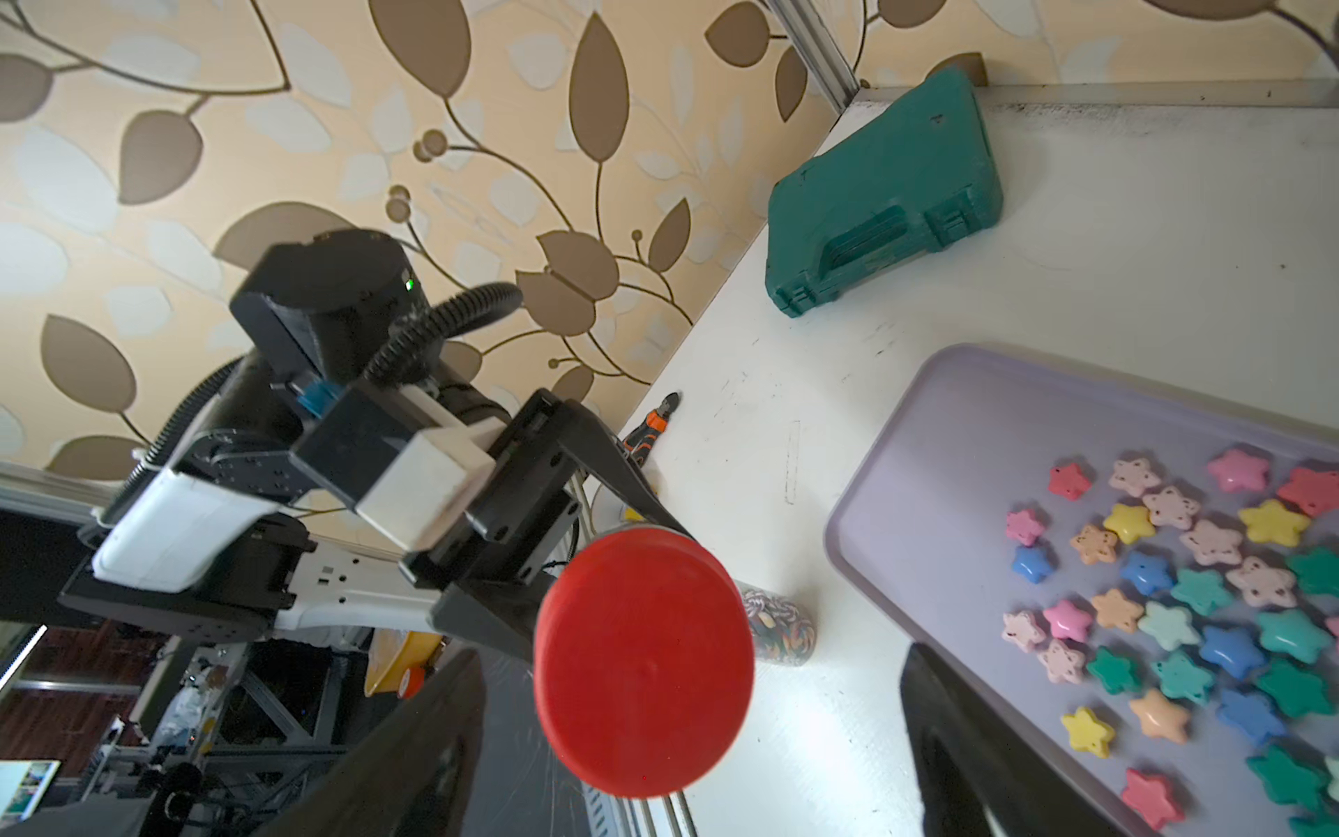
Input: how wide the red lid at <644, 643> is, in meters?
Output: 0.061 meters
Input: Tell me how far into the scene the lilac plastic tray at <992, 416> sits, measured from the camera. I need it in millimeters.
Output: 374 millimeters
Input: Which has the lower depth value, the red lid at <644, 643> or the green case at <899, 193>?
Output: the red lid
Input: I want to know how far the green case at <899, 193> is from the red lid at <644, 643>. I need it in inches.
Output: 19.1 inches
